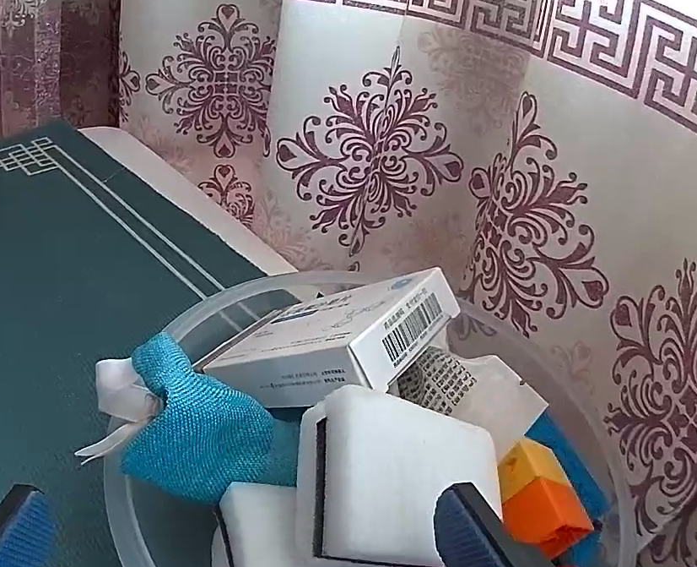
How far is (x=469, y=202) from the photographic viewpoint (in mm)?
348

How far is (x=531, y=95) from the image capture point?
0.242 m

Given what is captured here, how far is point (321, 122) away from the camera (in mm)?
293

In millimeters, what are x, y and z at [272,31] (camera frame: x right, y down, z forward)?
(-57, -222, 415)

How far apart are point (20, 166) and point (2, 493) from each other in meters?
0.308

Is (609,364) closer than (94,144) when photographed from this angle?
Yes

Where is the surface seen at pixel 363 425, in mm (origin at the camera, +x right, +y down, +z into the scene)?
(4, 35, 128)

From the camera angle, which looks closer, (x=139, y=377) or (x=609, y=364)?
(x=139, y=377)

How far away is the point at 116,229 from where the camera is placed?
0.321 metres

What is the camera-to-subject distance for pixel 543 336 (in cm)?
27.3

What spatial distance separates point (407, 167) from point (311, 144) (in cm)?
8.4

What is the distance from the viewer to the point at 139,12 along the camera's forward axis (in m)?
0.382

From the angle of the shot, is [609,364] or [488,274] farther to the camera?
[488,274]

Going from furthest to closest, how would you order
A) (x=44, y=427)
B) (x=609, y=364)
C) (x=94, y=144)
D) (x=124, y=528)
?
(x=94, y=144) → (x=609, y=364) → (x=44, y=427) → (x=124, y=528)

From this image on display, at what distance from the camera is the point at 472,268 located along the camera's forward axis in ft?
0.992

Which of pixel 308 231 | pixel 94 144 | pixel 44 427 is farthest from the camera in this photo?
pixel 94 144

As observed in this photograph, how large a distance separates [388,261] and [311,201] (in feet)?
0.324

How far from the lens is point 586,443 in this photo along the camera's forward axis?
9.08 inches

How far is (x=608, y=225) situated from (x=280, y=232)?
7.97 inches

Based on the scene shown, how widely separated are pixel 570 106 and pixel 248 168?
1.103ft

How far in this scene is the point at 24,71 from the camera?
1.323 ft

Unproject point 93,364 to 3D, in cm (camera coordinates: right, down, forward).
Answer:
(-12.3, 3.8, 22.8)

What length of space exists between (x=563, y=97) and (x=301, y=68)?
0.466 feet
